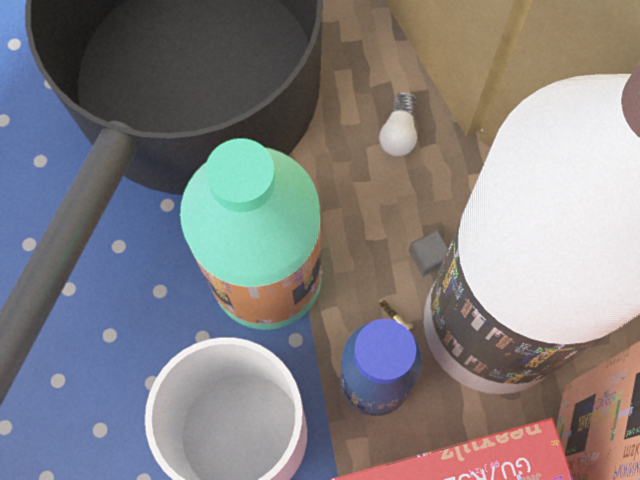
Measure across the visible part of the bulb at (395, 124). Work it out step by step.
True span ≈ 1.8 cm
Edge pixels: (385, 124), (413, 124)
Span in pixels = 413 - 385 = 28 px
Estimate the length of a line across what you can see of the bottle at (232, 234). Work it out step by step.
True span ≈ 6.6 cm
Edge pixels: (185, 236), (320, 231)
Span in pixels = √((320 - 185)² + (236 - 231)²) = 135 px
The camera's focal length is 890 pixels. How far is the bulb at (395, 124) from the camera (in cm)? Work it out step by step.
Depth = focal length · true span / span in pixels = 890 · 1.8 / 28 = 57.2 cm
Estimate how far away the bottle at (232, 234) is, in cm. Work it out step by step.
Depth = focal length · true span / span in pixels = 890 · 6.6 / 135 = 43.5 cm
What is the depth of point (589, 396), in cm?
46.5
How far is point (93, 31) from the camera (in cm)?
60.1
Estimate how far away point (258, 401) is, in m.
0.53
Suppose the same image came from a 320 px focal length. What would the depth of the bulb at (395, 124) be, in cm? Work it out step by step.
Depth = focal length · true span / span in pixels = 320 · 1.8 / 28 = 20.6 cm
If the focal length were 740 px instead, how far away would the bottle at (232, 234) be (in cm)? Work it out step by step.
Depth = focal length · true span / span in pixels = 740 · 6.6 / 135 = 36.2 cm
